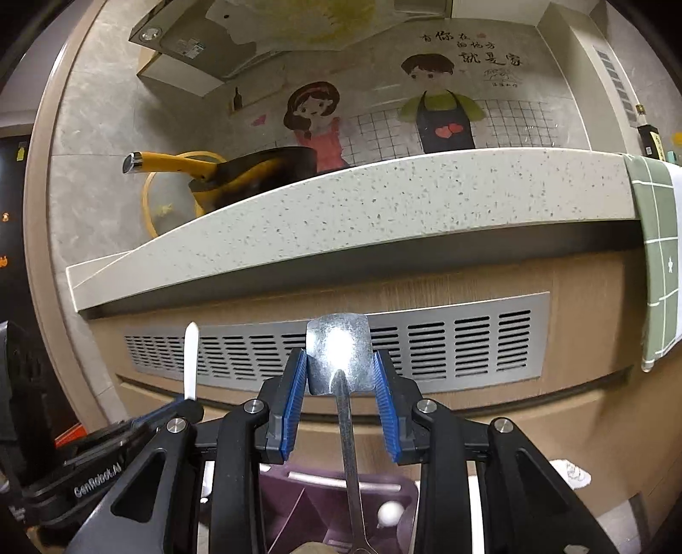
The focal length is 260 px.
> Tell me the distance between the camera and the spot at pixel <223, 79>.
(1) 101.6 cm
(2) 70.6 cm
2
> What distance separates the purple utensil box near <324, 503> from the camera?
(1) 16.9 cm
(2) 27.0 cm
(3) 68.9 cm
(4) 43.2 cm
1
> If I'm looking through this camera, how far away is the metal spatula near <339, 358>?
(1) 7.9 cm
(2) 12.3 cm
2
